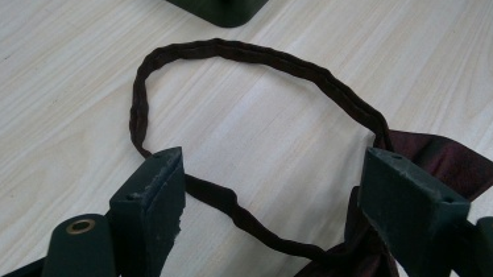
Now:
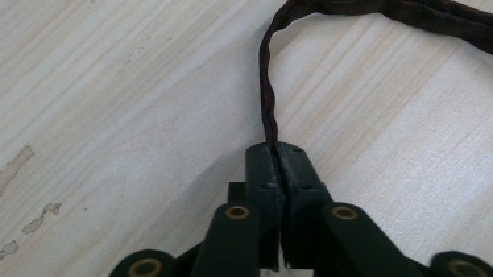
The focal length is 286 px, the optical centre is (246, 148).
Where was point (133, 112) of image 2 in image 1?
[56, 129]
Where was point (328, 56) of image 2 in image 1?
[186, 83]
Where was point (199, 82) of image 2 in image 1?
[102, 107]
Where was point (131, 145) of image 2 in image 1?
[52, 150]
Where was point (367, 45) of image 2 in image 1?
[209, 75]
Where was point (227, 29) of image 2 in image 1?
[123, 75]
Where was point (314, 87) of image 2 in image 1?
[176, 102]
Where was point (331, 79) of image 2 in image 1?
[187, 96]
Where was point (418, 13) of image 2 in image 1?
[238, 55]
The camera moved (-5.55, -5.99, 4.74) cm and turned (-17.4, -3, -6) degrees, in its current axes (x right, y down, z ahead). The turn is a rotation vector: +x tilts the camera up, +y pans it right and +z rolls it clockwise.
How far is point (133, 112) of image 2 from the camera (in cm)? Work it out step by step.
Match in image 1: (56, 129)
Lens distortion: small
With the camera's turn undone = (56, 129) rotated by (17.4, 3, 6) degrees = (71, 19)
Shift in y = 19 - 112 = -93 px
Pixels from centre = 19 - 148 = -129 px
Depth = (focal length × move down - pixels from centre × move ahead) / shift = (286 × (-5.99) - (-129) × 4.74) / (-93) = (-1713.14 - (-611.46)) / (-93) = -1101.68 / (-93) = 11.8 cm
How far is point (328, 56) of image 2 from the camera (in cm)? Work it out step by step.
Match in image 1: (186, 83)
Lens distortion: small
With the camera's turn undone = (186, 83) rotated by (17.4, 3, 6) degrees = (208, -23)
Shift in x = 208 - 328 = -120 px
Pixels from centre = 208 - 246 = -38 px
Depth = (focal length × move right - pixels from centre × move ahead) / shift = (286 × (-5.55) - (-38) × 4.74) / (-120) = (-1587.3 - (-180.12)) / (-120) = -1407.18 / (-120) = 11.7 cm
